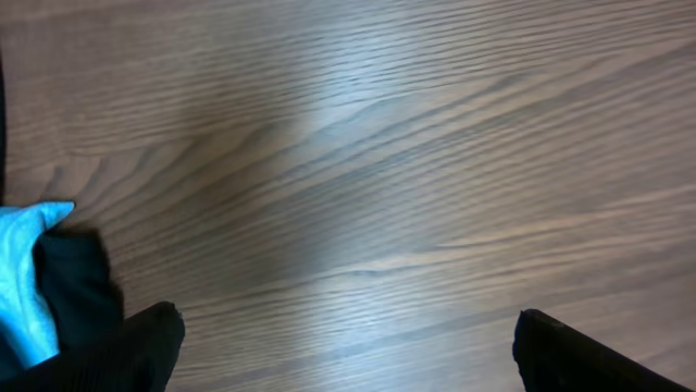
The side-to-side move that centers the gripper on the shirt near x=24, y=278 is 210 millimeters left.
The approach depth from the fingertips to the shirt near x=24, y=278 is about 109 millimeters.
